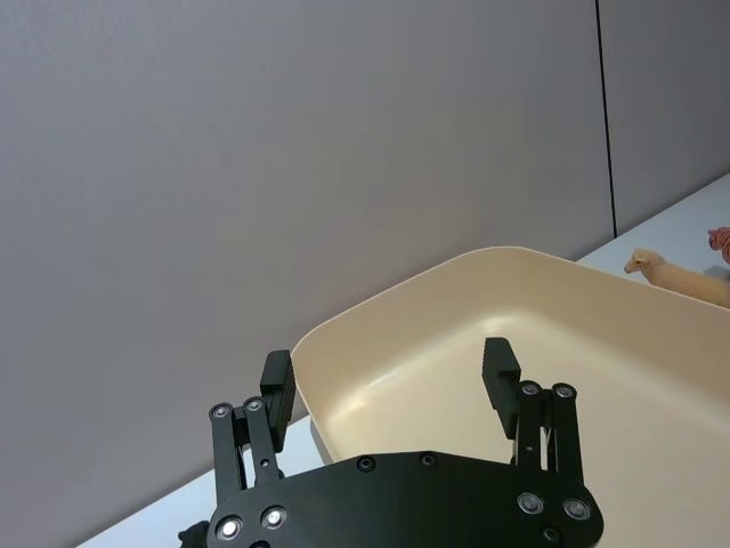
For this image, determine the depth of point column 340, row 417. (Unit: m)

0.376 metres

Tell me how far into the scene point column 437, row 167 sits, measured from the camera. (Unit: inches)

16.3 inches

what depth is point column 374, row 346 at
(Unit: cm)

40.7 centimetres

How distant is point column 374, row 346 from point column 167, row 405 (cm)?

17.8 centimetres

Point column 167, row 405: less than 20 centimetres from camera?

Nope

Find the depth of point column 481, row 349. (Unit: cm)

41.6 centimetres

